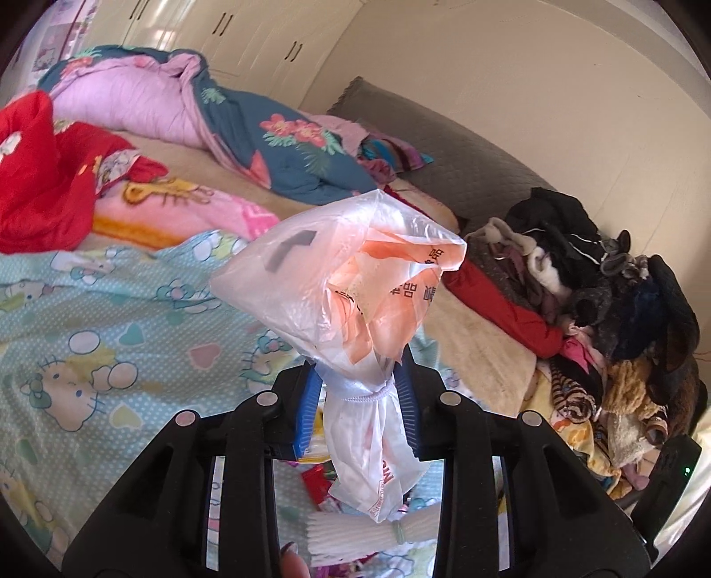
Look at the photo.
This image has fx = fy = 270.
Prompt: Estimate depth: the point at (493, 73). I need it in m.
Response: 1.311 m.

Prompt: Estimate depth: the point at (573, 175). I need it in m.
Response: 1.164 m.

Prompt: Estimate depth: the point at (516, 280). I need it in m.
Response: 0.856 m.

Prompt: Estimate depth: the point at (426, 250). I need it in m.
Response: 0.108 m.

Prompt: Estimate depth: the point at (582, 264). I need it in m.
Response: 0.737 m.

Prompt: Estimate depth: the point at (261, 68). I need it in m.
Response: 1.851 m.

